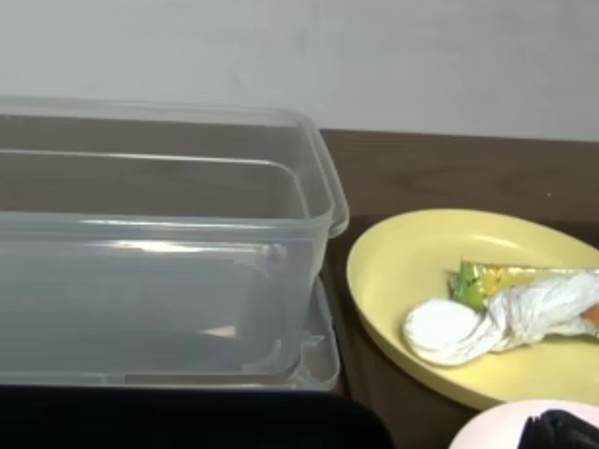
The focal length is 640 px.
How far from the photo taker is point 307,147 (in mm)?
354

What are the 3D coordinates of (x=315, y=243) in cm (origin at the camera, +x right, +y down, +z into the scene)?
(0.6, 0.8, 27.6)

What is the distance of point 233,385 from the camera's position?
0.31m

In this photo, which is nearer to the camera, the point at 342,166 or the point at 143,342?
the point at 143,342

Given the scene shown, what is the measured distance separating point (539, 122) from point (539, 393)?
1.217 ft

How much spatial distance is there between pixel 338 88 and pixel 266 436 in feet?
1.30

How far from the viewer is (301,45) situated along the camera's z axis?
575mm

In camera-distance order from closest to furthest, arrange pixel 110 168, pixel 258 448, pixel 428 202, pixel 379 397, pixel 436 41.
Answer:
pixel 258 448
pixel 379 397
pixel 110 168
pixel 428 202
pixel 436 41

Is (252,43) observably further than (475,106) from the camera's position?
No

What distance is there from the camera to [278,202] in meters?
0.40

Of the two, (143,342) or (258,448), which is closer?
(258,448)

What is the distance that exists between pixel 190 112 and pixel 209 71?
0.695ft

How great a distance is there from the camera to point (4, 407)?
253 mm

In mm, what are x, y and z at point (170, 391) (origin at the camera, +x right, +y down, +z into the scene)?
(-54, 70, 261)

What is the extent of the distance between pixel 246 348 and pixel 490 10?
412 mm

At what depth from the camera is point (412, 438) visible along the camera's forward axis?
306mm

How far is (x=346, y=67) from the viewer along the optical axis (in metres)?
0.59

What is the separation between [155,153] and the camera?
382mm

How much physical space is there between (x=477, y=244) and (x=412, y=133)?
0.21 meters

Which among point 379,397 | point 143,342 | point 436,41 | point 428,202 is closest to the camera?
point 143,342

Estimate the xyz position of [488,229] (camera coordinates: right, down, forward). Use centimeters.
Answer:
(12.9, 0.3, 45.2)

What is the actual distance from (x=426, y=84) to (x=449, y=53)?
34 mm

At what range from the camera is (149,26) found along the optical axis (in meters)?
0.55
